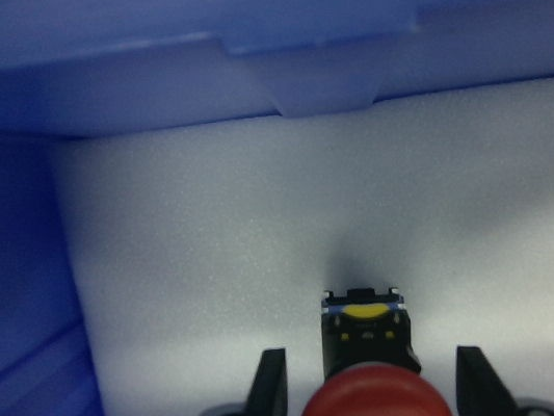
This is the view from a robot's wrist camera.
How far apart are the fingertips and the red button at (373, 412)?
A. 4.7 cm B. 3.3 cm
A. 4.7 cm
